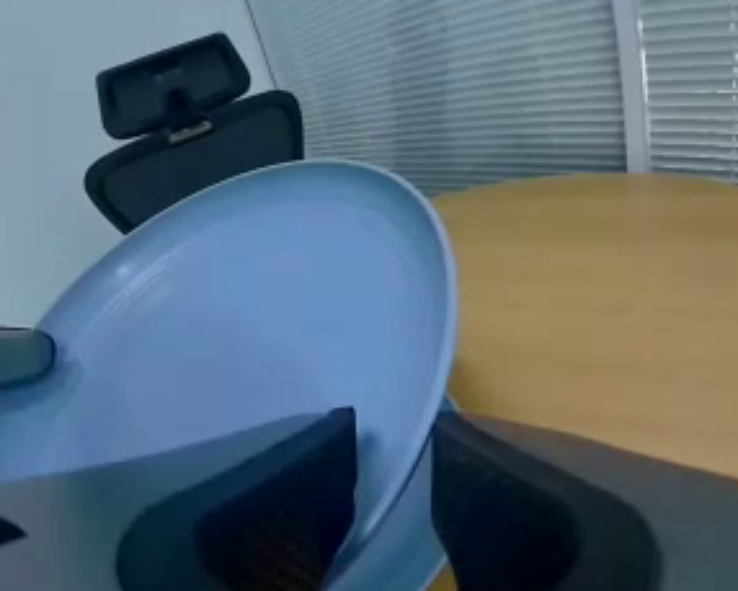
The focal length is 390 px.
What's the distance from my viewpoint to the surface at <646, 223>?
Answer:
448 mm
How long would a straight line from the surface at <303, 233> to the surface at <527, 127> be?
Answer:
737 mm
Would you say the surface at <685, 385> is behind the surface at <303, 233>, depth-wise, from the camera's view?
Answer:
yes
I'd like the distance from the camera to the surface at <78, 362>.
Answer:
189 mm
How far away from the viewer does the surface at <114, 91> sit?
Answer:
679 mm
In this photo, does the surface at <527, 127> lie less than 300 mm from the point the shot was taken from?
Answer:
no
